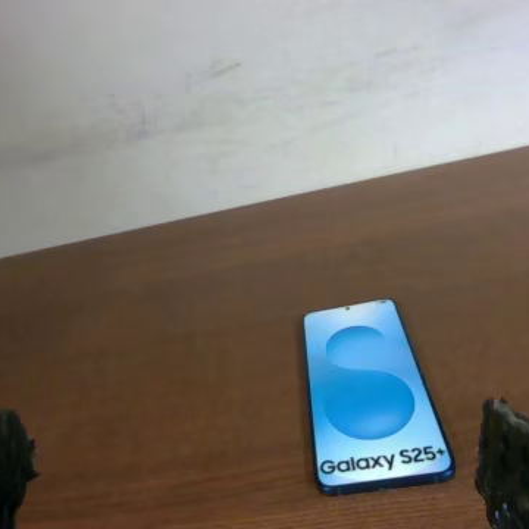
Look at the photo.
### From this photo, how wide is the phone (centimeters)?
7.4 centimetres

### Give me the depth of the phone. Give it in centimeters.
27.7 centimetres

